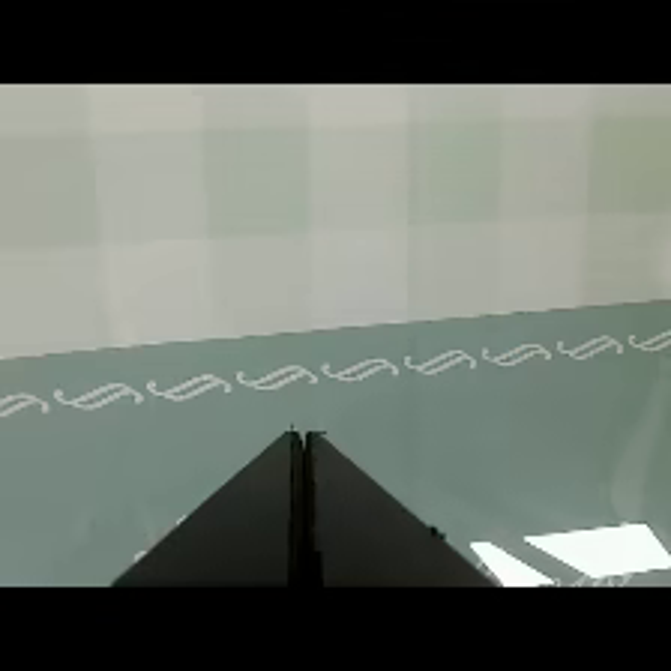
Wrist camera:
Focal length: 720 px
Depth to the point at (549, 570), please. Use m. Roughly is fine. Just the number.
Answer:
0.34
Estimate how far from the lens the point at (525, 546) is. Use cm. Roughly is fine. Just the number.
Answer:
34
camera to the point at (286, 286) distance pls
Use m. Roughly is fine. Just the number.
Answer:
0.29
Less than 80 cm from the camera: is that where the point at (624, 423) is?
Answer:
yep
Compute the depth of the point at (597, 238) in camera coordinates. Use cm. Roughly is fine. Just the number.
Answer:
31
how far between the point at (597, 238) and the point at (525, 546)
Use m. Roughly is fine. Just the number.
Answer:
0.14
